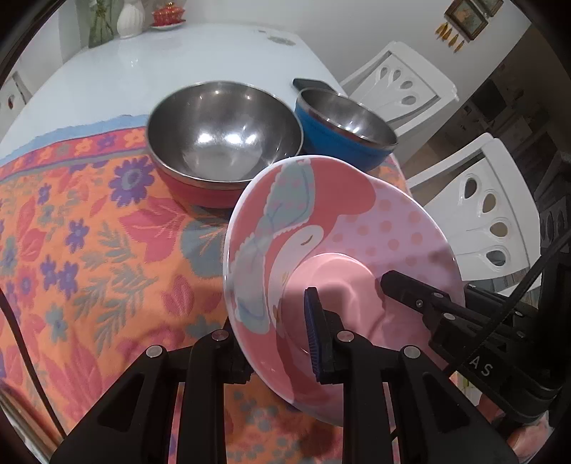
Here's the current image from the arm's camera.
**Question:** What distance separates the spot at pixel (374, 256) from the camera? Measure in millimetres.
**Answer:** 158

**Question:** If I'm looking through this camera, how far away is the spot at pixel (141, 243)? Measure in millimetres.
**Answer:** 148

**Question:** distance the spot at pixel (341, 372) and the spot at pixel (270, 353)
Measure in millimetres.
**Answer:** 35

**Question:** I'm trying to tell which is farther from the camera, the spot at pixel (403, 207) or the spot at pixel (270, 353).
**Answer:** spot at pixel (403, 207)

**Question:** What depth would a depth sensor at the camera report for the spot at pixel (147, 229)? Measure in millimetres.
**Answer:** 154

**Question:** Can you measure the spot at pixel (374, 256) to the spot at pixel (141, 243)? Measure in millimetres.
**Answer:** 183

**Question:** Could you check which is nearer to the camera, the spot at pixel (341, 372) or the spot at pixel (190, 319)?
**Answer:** spot at pixel (341, 372)

